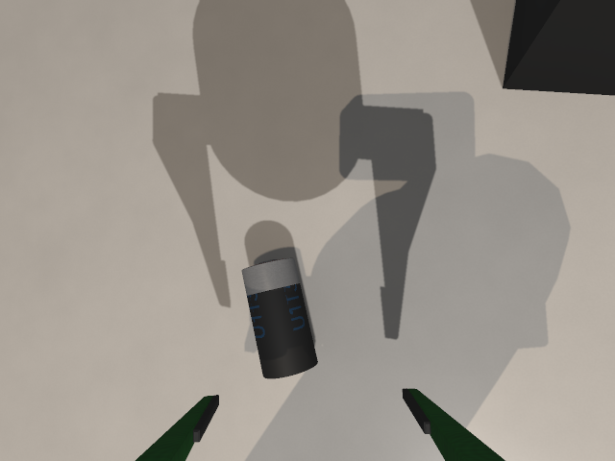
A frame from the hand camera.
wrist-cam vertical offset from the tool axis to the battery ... Up: 29 mm
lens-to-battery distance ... 152 mm
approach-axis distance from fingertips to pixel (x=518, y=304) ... 13 mm
